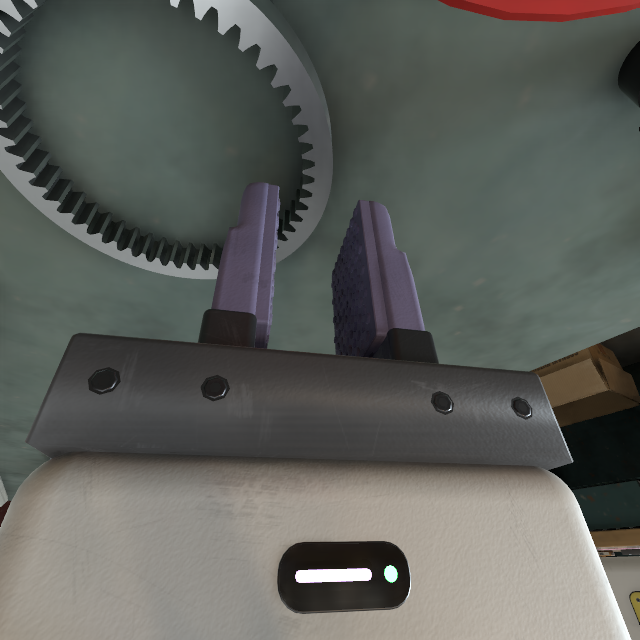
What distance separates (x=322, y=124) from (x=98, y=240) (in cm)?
11.0

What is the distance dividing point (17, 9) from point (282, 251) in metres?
0.106

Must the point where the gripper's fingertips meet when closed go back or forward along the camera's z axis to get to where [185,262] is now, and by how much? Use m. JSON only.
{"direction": "forward", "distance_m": 0.042}

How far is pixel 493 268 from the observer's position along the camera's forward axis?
0.196 m

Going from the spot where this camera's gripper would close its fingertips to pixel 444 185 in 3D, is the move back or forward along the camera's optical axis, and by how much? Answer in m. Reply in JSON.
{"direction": "forward", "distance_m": 0.025}

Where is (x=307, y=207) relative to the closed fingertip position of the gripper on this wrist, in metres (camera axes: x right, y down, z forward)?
(-0.001, -0.016, 0.018)

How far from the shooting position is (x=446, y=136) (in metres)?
0.135

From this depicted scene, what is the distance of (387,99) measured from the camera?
124mm

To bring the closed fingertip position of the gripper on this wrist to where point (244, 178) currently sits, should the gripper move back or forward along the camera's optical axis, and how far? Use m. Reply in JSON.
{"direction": "forward", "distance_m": 0.021}

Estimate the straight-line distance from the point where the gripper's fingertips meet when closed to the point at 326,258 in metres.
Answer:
0.061

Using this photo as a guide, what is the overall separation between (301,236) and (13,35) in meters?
0.107

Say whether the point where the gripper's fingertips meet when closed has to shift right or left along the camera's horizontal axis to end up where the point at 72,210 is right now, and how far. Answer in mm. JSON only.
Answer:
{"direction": "left", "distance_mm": 97}

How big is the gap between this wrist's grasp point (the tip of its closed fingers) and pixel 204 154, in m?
0.055

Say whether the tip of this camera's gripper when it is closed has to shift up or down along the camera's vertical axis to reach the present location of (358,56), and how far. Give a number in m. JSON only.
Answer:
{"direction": "up", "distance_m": 0.054}

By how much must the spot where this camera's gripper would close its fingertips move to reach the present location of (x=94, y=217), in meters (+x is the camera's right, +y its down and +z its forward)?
(-0.096, -0.016, 0.031)

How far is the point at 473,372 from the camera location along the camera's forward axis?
0.076m

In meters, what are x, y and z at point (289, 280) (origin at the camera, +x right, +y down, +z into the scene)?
(-0.017, -0.022, 0.202)

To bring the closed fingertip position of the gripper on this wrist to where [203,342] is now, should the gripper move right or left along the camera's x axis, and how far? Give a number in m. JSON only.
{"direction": "left", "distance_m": 0.020}

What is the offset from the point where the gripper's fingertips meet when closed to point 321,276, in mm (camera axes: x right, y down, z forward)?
(5, 6, 72)

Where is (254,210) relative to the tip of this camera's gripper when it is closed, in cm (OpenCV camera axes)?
(-1.4, -0.1, -2.8)
